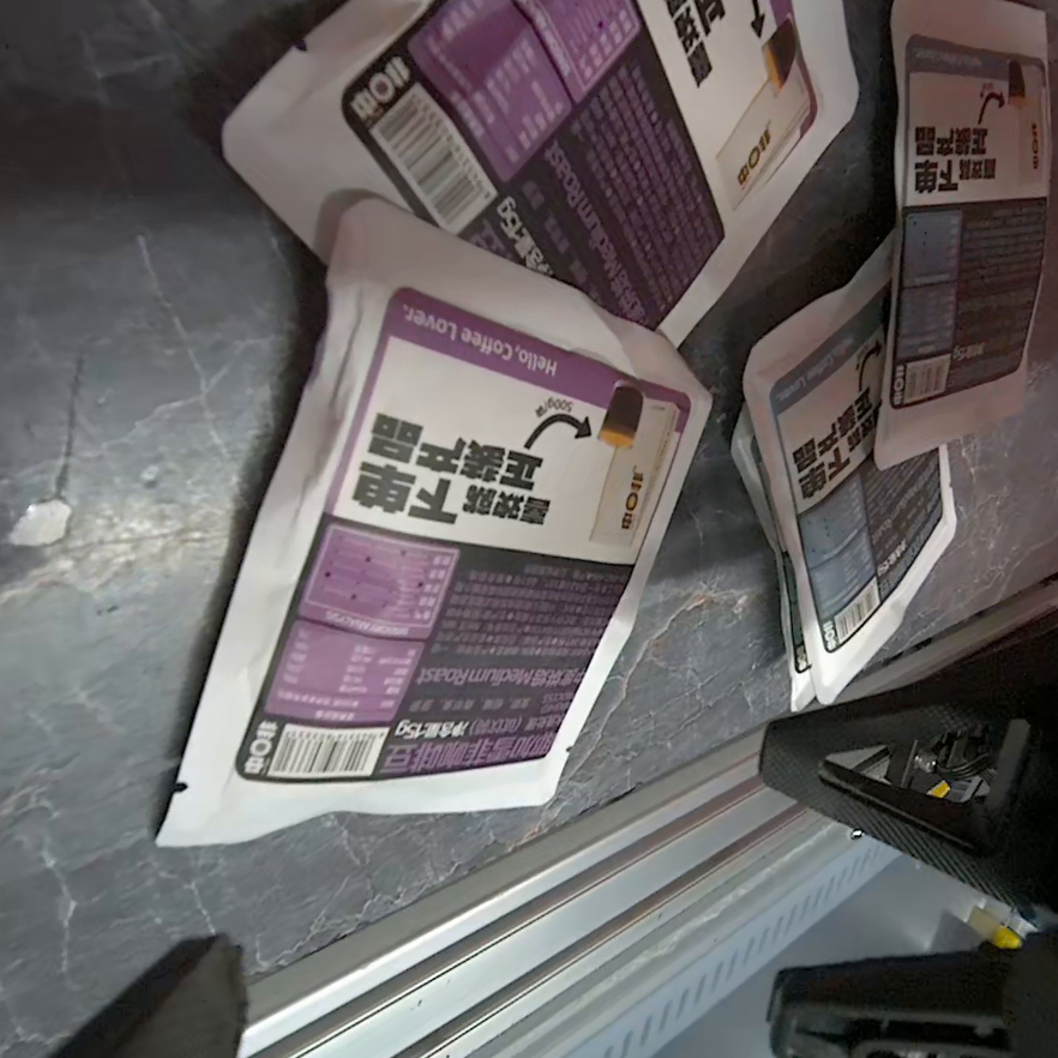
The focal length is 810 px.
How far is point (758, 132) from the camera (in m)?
0.183
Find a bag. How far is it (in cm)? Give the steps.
Position in the image: (485, 456)
Edges: (377, 812), (534, 282)
Apparent size = √((534 − 377)² + (812 − 282)²) = 553 px
Physical size ≈ 11.4 cm
Depth = focal length × physical size ÷ apparent size = 810 × 11.4 ÷ 553 = 16.7 cm
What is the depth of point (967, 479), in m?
0.362
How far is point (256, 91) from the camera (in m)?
0.120
